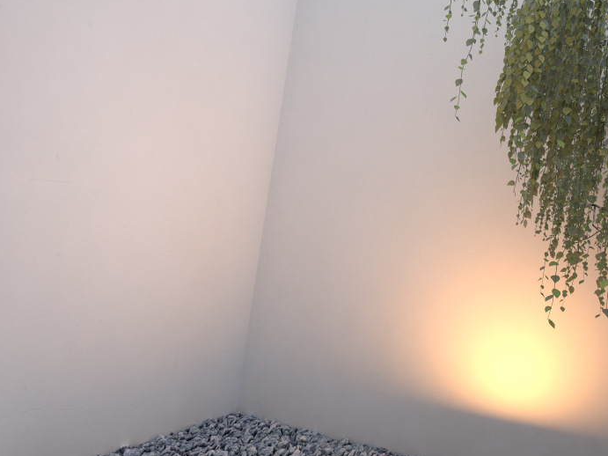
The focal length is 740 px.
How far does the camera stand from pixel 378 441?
12.6 ft

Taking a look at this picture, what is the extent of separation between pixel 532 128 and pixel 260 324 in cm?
243

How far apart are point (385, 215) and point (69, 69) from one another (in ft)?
5.09

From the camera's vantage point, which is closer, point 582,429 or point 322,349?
point 582,429

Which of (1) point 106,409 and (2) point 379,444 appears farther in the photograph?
(2) point 379,444

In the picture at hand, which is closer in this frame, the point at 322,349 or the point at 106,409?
the point at 106,409

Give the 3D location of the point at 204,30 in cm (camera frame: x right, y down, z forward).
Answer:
(-44, -89, 365)

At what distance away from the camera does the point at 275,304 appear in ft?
13.8

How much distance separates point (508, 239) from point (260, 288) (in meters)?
1.43

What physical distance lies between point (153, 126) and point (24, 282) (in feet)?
2.73

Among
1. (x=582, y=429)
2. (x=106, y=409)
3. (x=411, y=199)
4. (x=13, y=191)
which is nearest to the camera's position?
(x=13, y=191)

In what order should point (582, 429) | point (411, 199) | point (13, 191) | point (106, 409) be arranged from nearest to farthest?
point (13, 191), point (582, 429), point (106, 409), point (411, 199)

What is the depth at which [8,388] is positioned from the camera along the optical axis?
310 centimetres

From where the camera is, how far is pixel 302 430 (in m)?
4.02

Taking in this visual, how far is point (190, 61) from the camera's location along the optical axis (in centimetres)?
361

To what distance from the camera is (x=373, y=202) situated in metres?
3.91

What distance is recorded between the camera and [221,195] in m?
3.92

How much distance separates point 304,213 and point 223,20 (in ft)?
3.40

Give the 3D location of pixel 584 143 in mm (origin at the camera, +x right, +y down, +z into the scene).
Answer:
(783, -250, 2017)

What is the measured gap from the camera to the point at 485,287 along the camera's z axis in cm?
357

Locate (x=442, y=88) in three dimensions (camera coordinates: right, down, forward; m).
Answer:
(0.67, -0.71, 3.73)

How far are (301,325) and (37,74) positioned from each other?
178 centimetres

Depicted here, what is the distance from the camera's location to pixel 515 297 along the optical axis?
3484mm
